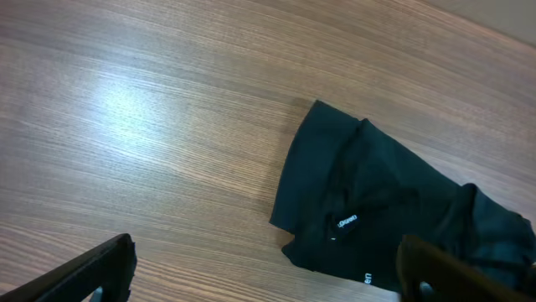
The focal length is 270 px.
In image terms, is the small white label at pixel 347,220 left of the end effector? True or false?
false
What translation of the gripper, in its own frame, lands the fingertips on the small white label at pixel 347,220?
right: 10.8 centimeters, down: 17.6 centimeters and forward: 22.2 centimeters
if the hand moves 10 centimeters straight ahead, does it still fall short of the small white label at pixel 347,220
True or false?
true
